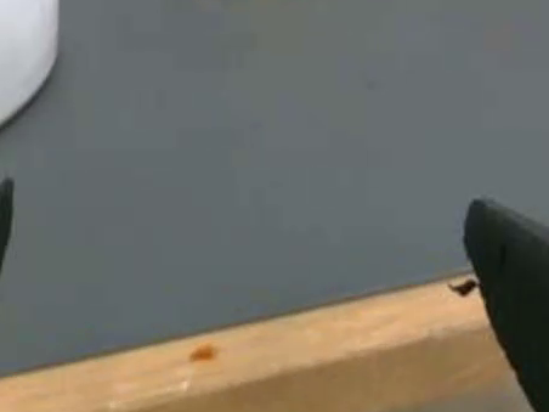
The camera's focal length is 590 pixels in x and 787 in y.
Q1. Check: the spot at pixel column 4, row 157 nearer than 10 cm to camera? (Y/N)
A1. N.

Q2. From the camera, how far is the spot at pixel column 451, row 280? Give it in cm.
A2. 19.4

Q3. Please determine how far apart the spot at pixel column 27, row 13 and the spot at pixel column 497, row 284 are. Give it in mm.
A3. 202

